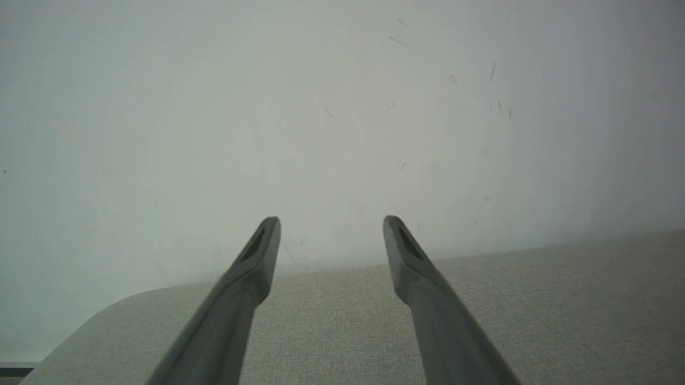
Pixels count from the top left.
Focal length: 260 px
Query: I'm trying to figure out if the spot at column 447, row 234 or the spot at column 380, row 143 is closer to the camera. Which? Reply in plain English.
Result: The spot at column 380, row 143 is nearer the lens.
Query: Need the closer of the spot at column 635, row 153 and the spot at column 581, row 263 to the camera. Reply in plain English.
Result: The spot at column 581, row 263 is in front.
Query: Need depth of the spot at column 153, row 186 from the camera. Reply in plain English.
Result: Estimated at 487 millimeters.
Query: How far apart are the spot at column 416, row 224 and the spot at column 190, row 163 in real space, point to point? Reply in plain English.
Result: Around 437 millimeters, point to point.
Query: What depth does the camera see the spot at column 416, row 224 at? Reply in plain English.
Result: Somewhere near 518 millimeters.
